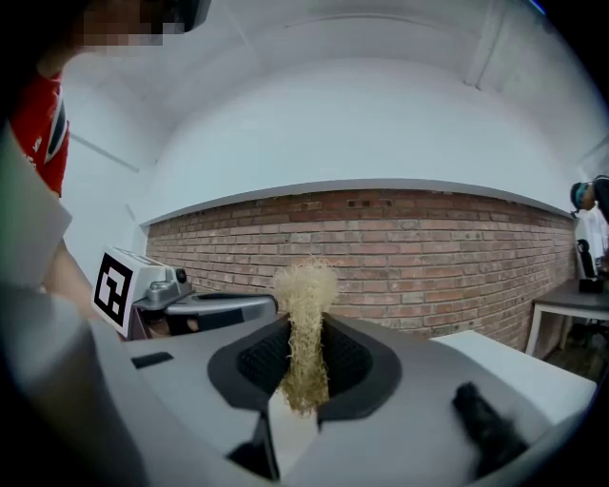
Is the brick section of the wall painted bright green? No, it is not.
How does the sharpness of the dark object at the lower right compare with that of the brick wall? The dark object at the lower right appears noticeably blurrier than the brick wall.
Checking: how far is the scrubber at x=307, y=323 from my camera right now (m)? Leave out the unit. 0.089
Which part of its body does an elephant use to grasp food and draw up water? An elephant uses its trunk to grasp food and draw up water.
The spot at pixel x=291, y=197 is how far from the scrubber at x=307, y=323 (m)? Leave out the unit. 0.785
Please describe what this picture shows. A wide-angle view shows black gripper jaws around a pale, bristly object above a grey surface, with a second device bearing a black-and-white marker, a partly visible person in red, and a brick wall behind.
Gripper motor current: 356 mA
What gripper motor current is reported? 356 mA
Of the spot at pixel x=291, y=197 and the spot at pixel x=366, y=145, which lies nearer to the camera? spot at pixel x=366, y=145
